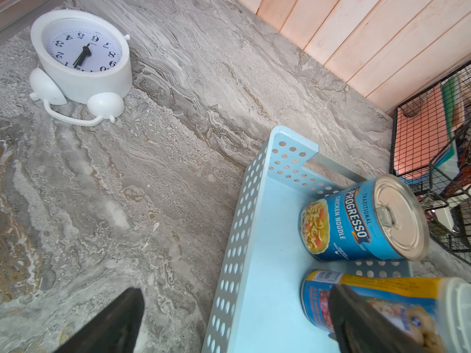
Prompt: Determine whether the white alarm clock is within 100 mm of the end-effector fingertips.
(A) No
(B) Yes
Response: A

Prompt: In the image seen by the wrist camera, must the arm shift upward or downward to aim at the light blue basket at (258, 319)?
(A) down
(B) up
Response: A

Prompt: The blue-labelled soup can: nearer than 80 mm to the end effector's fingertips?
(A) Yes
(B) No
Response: B

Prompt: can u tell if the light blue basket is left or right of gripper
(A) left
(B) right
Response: B

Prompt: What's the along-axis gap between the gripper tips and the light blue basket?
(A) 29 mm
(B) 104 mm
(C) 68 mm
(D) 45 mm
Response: C

